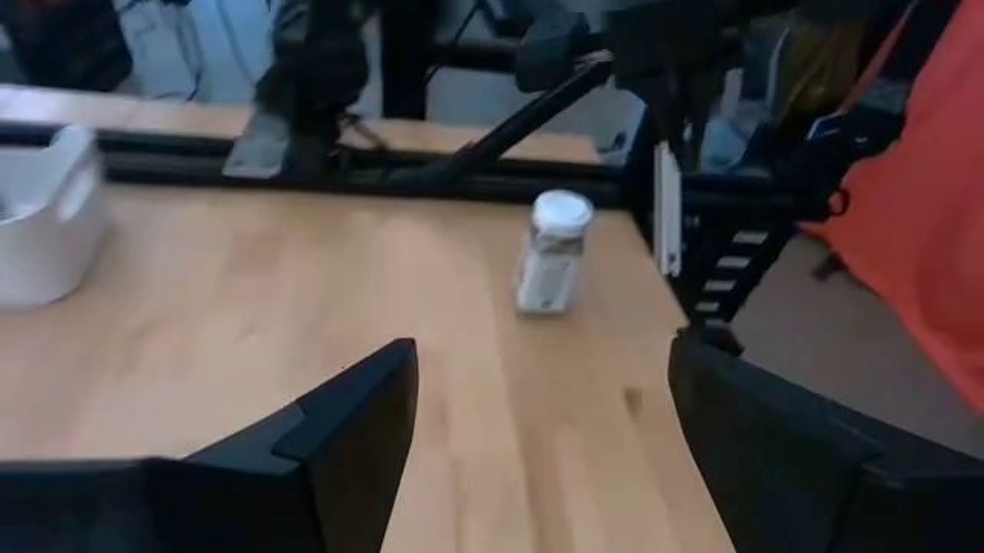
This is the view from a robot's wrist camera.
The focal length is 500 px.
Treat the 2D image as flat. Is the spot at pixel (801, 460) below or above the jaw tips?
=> In the 2D image, the spot at pixel (801, 460) is below the jaw tips.
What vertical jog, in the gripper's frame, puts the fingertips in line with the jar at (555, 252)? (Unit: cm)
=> You'd move 5.7 centimetres down.
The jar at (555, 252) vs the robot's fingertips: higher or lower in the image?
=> In the image, the jar at (555, 252) appears higher than the robot's fingertips.
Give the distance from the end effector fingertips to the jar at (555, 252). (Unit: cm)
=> Something like 28.6 centimetres.
